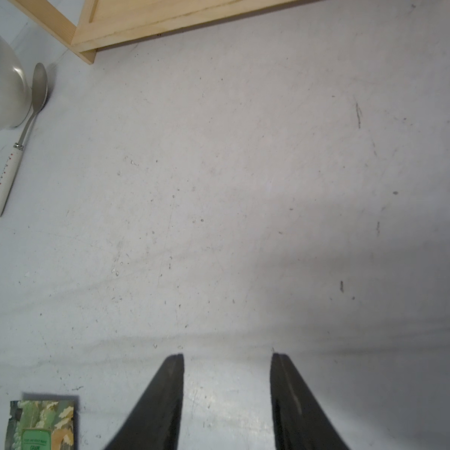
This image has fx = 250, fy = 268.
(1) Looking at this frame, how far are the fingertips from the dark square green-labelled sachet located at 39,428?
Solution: approximately 203 mm
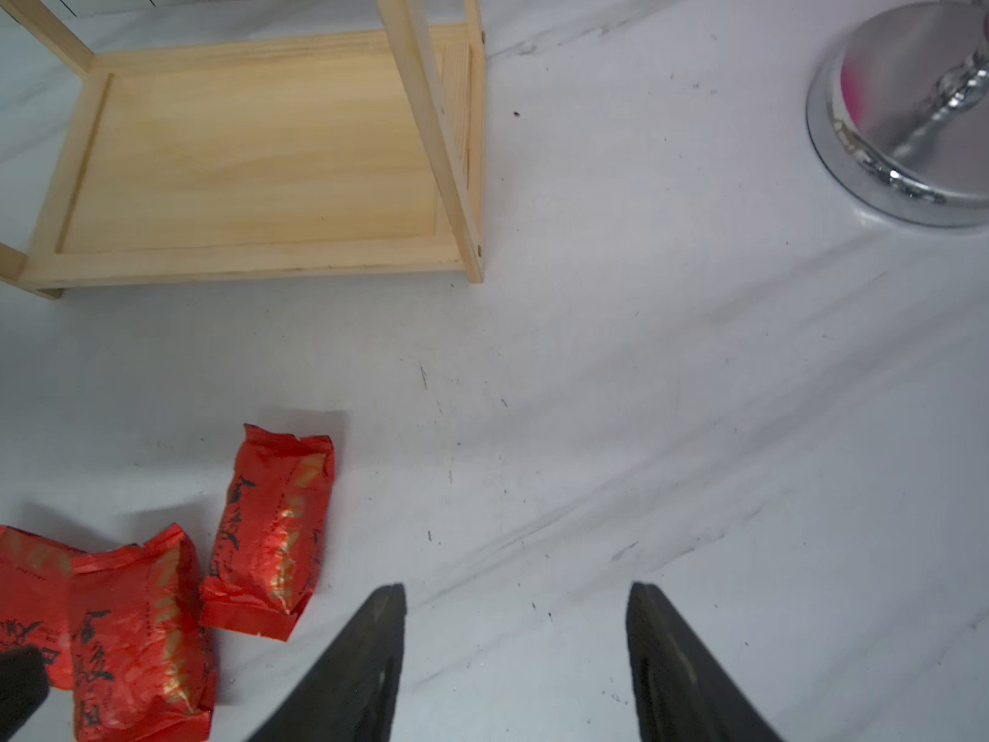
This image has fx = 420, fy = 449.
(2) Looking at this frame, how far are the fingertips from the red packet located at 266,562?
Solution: approximately 172 mm
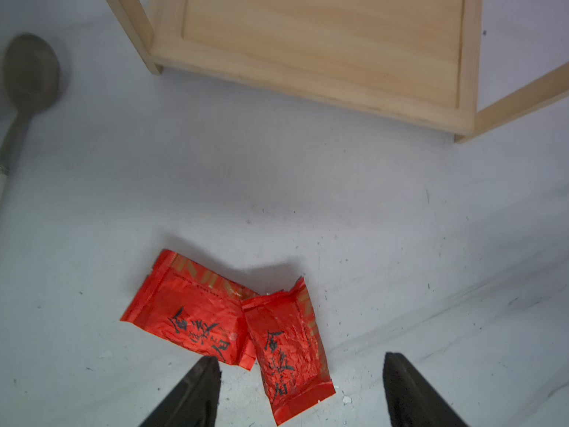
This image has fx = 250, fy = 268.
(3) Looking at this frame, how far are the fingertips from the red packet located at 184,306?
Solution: approximately 121 mm
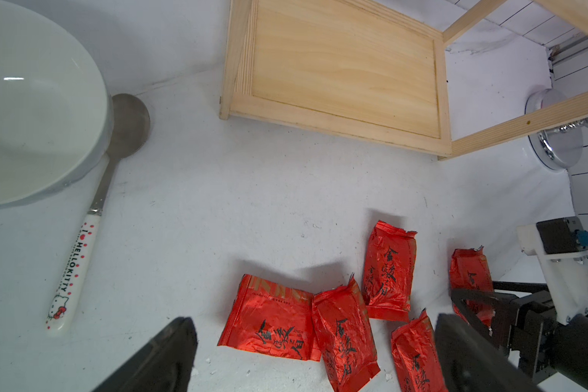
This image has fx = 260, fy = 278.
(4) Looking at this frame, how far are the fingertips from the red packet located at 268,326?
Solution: approximately 148 mm
